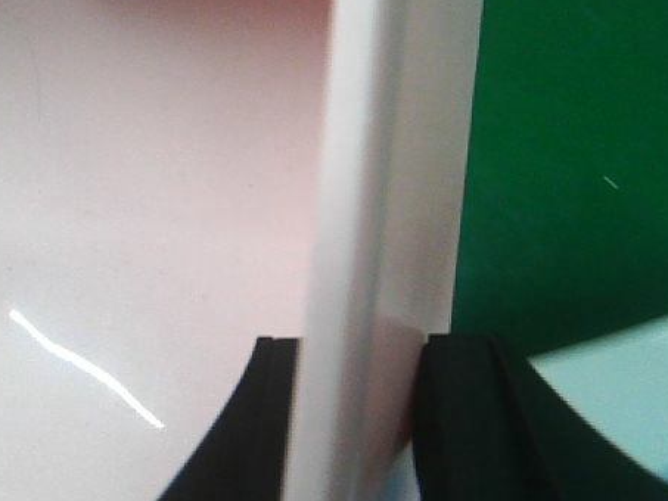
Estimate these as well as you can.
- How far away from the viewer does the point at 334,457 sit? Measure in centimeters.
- Around 7.8 centimeters.
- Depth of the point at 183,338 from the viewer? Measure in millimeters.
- Around 212 millimeters.
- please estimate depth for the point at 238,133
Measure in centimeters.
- Around 20.7 centimeters.
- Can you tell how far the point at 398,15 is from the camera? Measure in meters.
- Around 0.089 meters.
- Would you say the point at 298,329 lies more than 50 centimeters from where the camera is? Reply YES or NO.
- NO.
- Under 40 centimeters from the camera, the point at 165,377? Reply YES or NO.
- YES.
